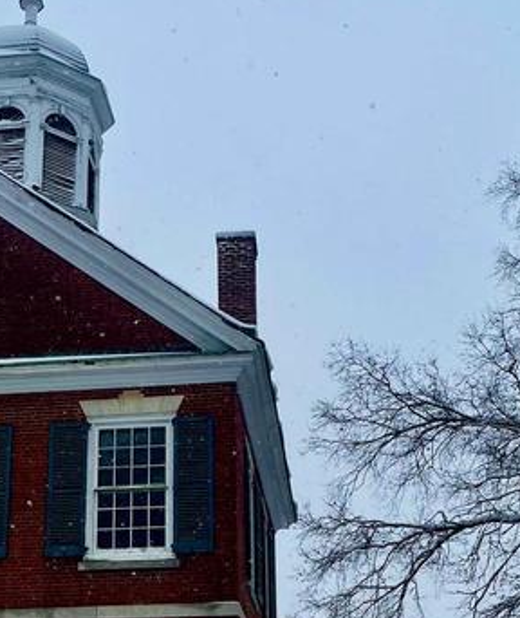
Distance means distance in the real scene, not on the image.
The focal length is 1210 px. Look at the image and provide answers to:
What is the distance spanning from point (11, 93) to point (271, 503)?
9.92m

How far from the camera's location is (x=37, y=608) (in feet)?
54.6

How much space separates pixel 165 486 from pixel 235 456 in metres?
1.20

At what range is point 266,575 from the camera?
23.3m

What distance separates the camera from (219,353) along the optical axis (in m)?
17.9

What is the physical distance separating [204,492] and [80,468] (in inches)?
73.5

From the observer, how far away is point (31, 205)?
19.2m

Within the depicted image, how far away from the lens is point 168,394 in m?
17.8

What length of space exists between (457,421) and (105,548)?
20.1 feet

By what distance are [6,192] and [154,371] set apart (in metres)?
4.01

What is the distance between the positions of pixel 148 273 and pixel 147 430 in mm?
2410

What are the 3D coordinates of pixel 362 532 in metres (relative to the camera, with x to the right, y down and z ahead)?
(1.65, 3.60, 19.51)

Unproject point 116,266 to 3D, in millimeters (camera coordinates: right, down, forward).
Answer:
(-2209, -647, 18693)

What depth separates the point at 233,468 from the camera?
17544mm

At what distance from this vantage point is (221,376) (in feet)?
58.5

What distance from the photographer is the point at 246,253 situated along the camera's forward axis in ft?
70.1

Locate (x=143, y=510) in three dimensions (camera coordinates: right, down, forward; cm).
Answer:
(-168, 291, 1735)

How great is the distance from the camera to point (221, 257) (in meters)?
21.2
